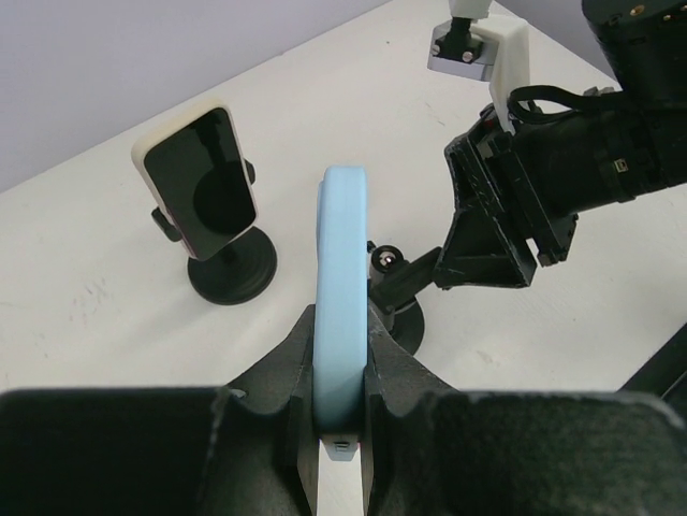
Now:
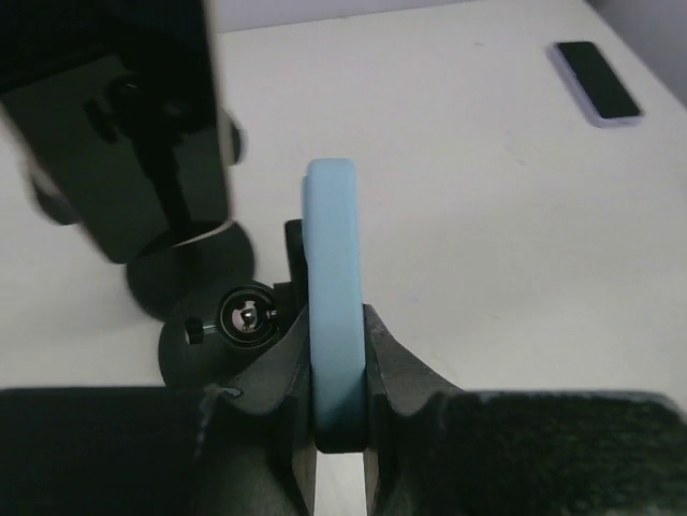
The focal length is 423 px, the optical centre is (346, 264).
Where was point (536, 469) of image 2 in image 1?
on the gripper
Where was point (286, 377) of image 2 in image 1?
on the gripper
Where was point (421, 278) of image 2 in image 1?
[385, 236]
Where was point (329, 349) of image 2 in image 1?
moved
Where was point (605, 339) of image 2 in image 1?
hidden
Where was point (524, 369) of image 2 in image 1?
hidden
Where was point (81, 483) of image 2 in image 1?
on the gripper
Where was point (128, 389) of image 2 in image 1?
on the gripper
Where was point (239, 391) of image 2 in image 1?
on the gripper
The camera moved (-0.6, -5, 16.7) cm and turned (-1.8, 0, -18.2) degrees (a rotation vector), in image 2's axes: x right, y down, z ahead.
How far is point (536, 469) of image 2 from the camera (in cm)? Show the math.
In image 1: it moves with the camera, so can't triangulate
Depth ≈ 3.0 cm
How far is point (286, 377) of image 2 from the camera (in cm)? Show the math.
In image 1: it moves with the camera, so can't triangulate
Depth ≈ 8.3 cm
